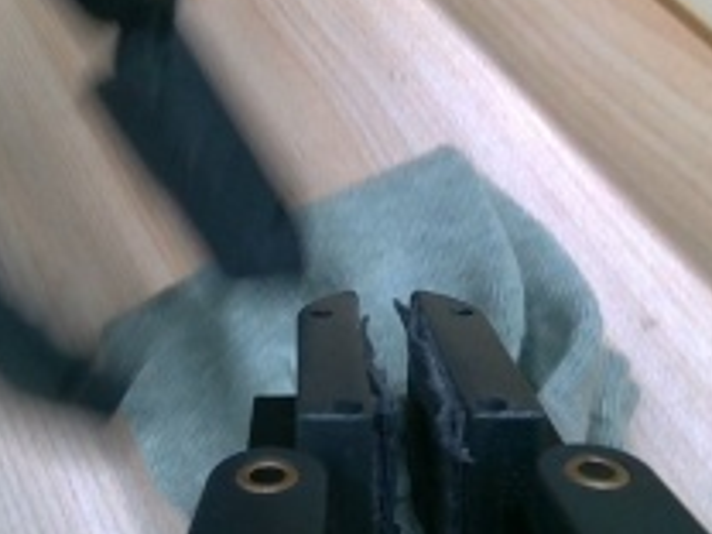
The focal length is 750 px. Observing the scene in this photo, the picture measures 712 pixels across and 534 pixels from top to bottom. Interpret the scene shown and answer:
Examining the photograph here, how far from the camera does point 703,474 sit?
13.9 centimetres

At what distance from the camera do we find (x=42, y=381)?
0.285 feet

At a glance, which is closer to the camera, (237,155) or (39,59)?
(237,155)

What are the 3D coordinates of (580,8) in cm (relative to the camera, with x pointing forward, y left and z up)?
(19.0, -5.5, 6.4)

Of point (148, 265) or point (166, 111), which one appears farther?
point (148, 265)

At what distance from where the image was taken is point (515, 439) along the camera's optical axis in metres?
0.065

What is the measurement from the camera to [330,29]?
194 millimetres

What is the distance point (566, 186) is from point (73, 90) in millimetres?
125

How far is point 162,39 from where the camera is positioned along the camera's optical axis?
0.106 meters

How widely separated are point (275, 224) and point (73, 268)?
0.078 meters

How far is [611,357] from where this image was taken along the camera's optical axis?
0.149 metres

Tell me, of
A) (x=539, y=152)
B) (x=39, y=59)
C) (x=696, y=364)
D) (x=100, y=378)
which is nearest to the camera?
(x=100, y=378)

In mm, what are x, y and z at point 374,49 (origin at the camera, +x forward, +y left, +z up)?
(190, -4, 54)

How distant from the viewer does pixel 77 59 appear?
19.6 centimetres

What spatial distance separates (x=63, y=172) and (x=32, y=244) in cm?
2.0

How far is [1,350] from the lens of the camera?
0.086m

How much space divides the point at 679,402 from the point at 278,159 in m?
0.101

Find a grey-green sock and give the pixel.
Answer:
(453, 258)
